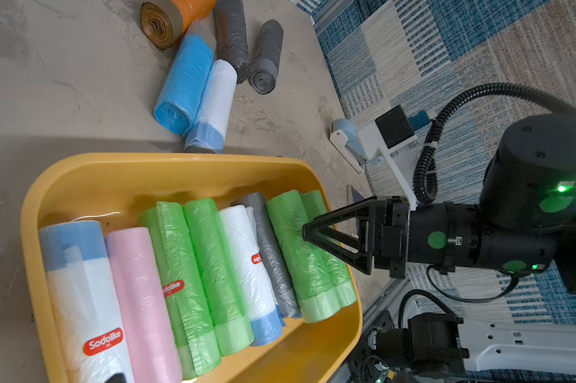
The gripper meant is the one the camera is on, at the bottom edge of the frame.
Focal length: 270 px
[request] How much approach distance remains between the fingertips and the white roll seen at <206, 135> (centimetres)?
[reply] Approximately 26.3 cm
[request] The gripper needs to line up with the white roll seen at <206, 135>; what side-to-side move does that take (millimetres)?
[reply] Left by 64 mm
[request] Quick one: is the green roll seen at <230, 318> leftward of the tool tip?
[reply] Yes
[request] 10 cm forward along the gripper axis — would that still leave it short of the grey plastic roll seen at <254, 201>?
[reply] Yes
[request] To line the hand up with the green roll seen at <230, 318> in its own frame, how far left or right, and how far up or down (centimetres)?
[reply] Left by 3.1 cm and down by 10.5 cm
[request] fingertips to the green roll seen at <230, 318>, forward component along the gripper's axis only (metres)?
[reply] Approximately 0.138 m
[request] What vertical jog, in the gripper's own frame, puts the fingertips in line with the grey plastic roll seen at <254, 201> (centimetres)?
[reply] Down by 3.3 cm
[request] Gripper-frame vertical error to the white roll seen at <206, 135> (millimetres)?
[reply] Up by 38 mm
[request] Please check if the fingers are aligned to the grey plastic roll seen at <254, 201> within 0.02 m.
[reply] No
